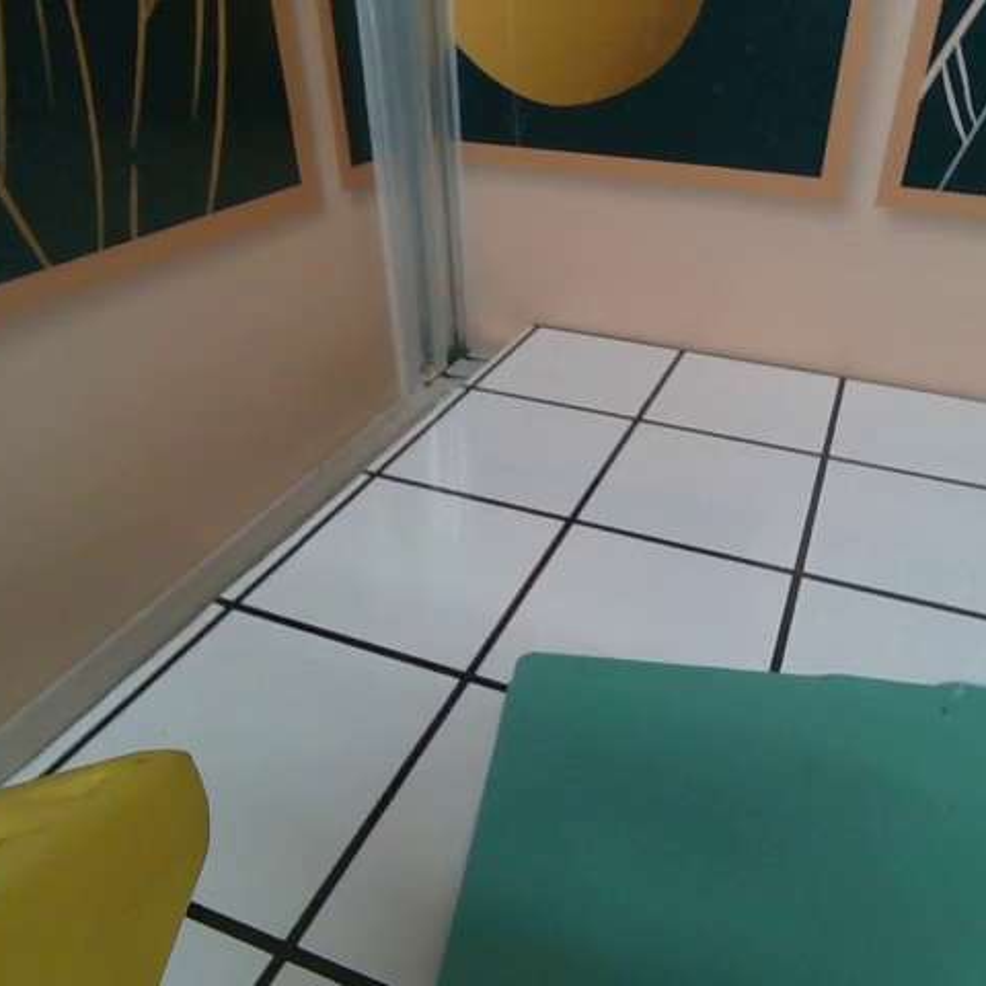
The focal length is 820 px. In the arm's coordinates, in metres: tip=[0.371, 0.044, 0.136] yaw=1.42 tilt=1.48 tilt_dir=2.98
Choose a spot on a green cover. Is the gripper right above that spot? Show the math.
Green cover: at (691, 822)
Going straight down, the gripper lands: below the picture
Offset right in the picture ≈ 0.032 m
Offset up in the picture ≈ 0.090 m
Picture right, in the arm's axes = (cos(yaw), sin(yaw)) = (cos(1.42), sin(1.42)) = (0.150, 0.989)
Picture up, in the arm's axes = (-sin(yaw), cos(yaw)) = (-0.989, 0.150)
Move = offset right × picture right + offset up × picture up = 0.032 × (0.150, 0.989) + 0.090 × (-0.989, 0.150) = (-0.084, 0.045) m
New position = tip + move = (0.371, 0.044) + (-0.084, 0.045) = (0.287, 0.089) m
Length of the move = √((-0.084)² + 0.045²) = 0.095 m
Lined up (within 0.02 m)? 0.095 ≥ 0.02, so no
